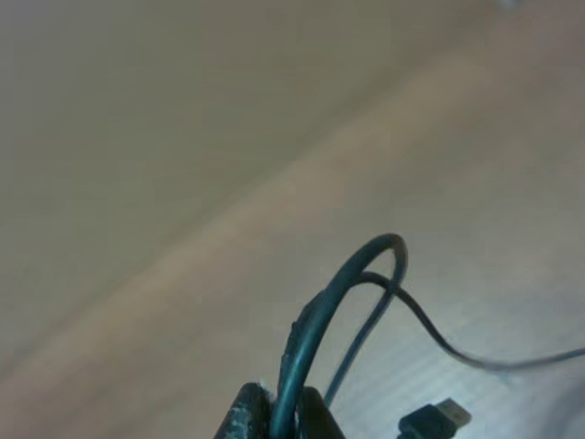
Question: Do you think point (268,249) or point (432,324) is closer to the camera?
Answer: point (432,324)

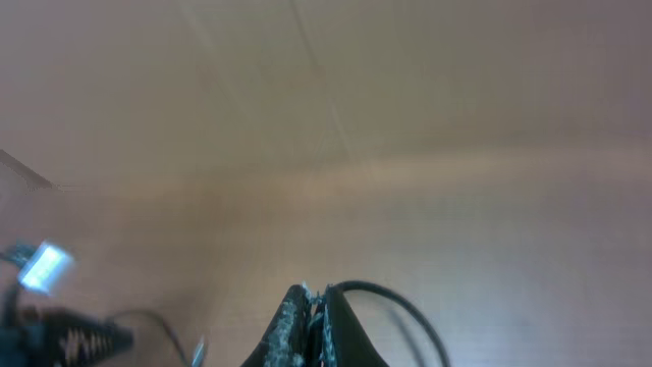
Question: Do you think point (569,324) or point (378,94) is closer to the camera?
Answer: point (569,324)

